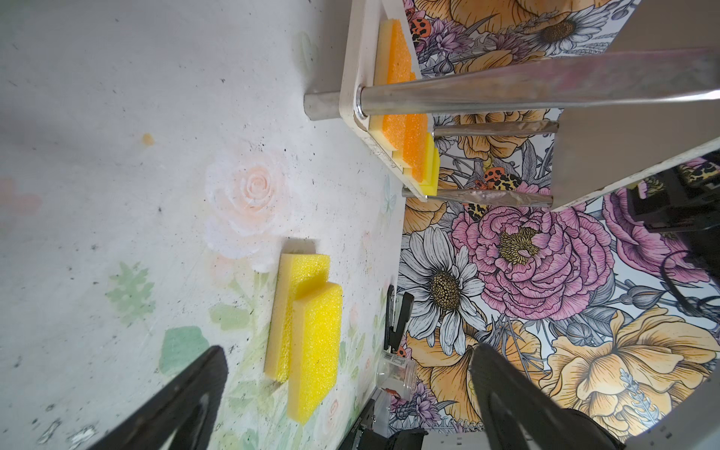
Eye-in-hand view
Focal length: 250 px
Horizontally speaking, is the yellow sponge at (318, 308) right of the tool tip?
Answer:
No.
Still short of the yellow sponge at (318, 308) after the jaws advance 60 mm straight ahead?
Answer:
Yes.
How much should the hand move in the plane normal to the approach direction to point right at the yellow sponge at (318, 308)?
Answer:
Left by 34 mm and down by 102 mm.
